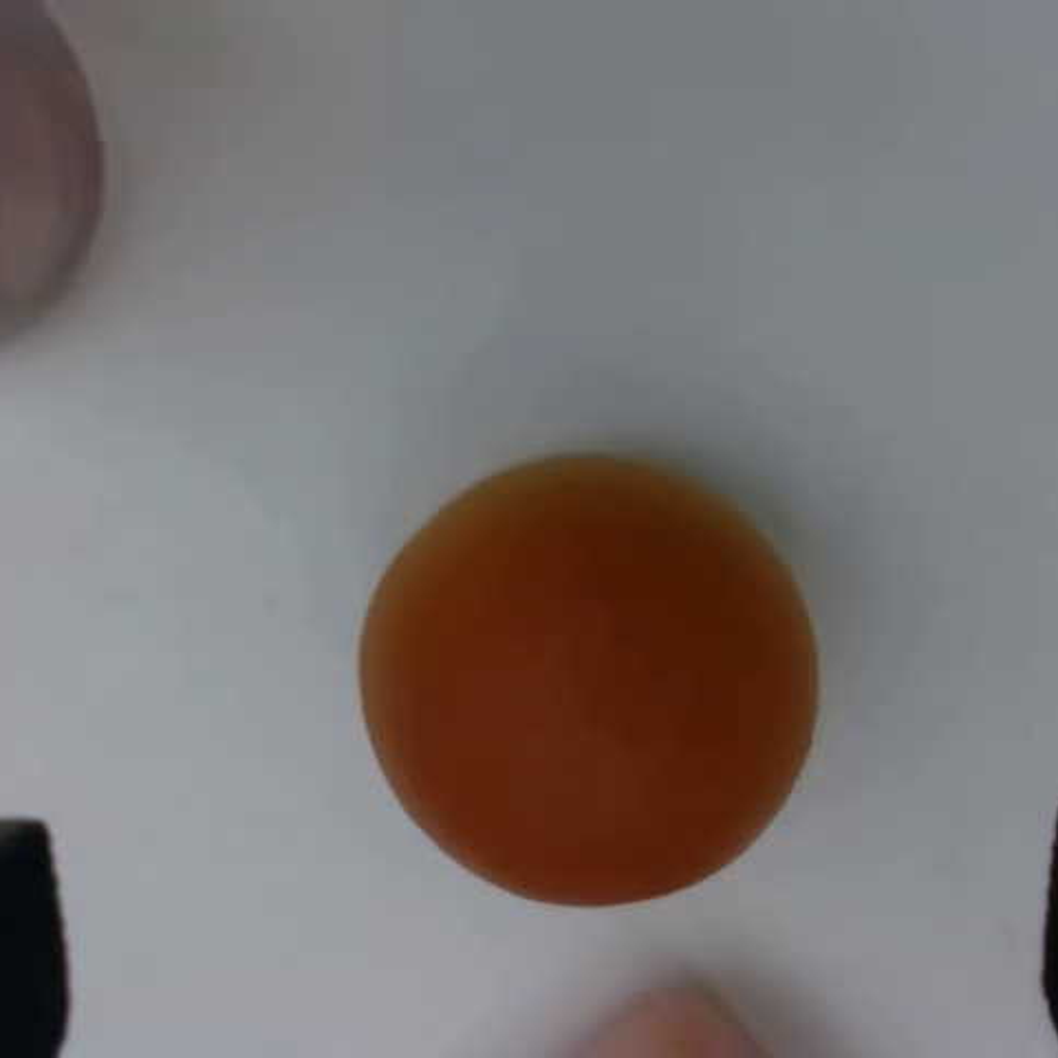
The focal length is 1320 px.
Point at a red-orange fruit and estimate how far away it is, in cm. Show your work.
Pixel: (589, 662)
Edge pixels: (362, 679), (814, 679)
Apparent size = 814 - 362 = 452 px
Real size ≈ 6.8 cm
Depth = focal length × real size / apparent size = 1320 × 6.8 / 452 = 19.9 cm
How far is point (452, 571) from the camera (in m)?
0.194
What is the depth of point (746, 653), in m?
0.192
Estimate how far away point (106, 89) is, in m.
0.206
